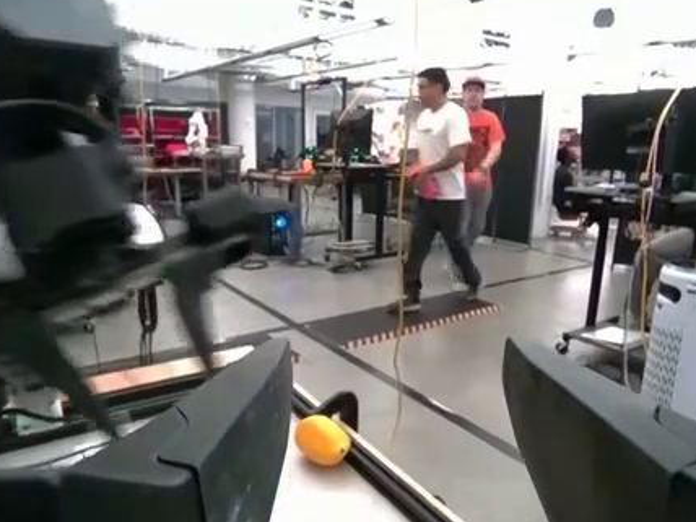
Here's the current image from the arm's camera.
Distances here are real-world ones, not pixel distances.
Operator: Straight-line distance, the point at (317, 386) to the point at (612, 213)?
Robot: 191.4cm
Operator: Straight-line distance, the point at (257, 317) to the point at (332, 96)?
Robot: 303.8cm
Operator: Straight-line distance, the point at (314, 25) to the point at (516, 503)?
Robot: 504.9cm
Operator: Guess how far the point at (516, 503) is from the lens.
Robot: 184.4cm
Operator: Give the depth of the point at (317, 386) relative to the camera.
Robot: 270.7cm
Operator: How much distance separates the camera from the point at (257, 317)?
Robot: 370.9cm
